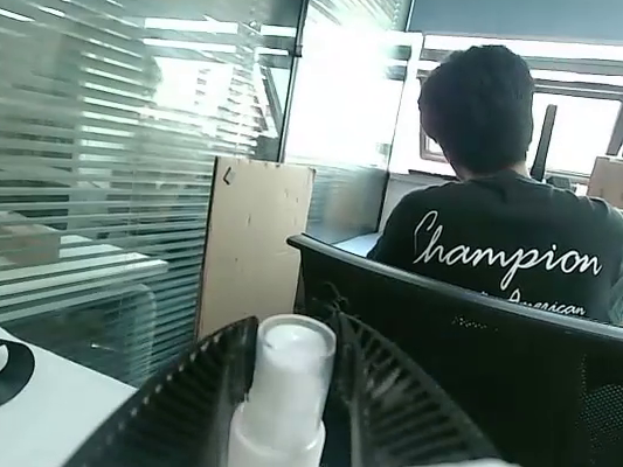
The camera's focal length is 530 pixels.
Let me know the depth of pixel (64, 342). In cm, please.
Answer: 102.5
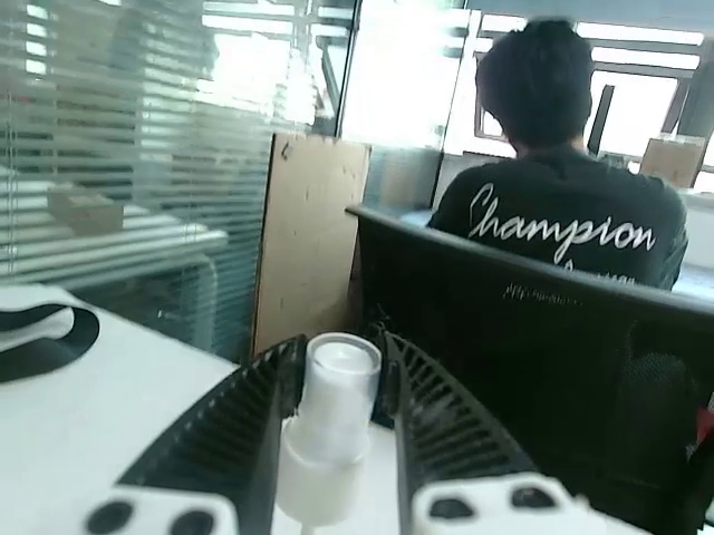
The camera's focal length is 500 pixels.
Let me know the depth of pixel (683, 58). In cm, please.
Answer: 180.1
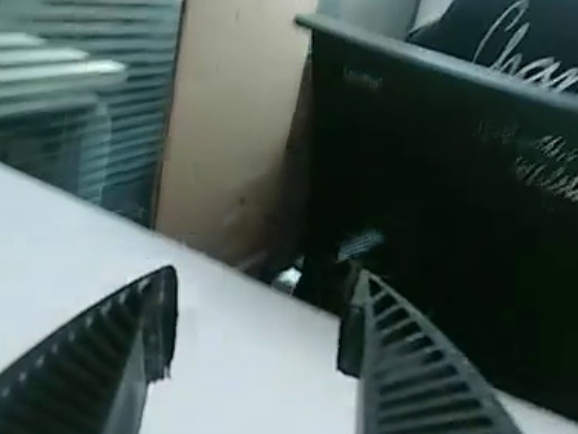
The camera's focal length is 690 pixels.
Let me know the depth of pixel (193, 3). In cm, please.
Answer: 102.5
